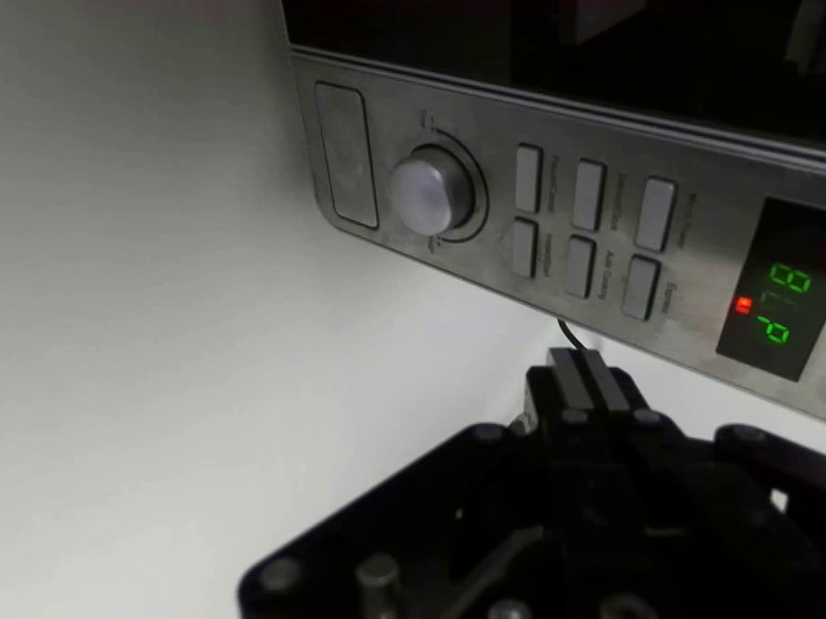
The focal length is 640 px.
Given the round knob and the display @ column 808, row 238, return the one closer to the camera.
Answer:
the display
How long do you think the pale grey rectangular button @ column 340, row 106 is?
Answer:
~0.057 m
Estimate depth: the pale grey rectangular button @ column 340, row 106.
Answer:
~0.245 m
